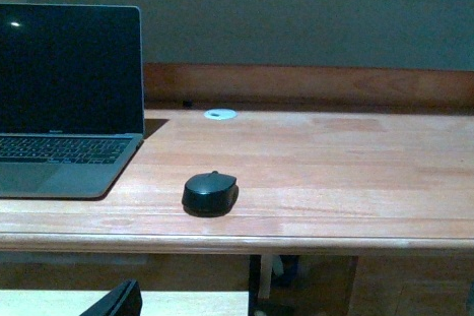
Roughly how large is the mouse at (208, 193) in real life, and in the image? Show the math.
Real size: about 6.4 cm
Edges: (183, 193), (238, 193)
Size in pixels = 238 - 183 = 55 px
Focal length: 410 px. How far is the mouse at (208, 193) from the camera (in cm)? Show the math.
Depth = focal length * real size / size in pixels = 410 * 6.4 / 55 = 47.7 cm
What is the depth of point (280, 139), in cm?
68.3
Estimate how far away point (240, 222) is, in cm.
45.5
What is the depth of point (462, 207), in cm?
49.4
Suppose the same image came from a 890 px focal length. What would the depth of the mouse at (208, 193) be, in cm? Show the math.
Depth = focal length * real size / size in pixels = 890 * 6.4 / 55 = 103.6 cm
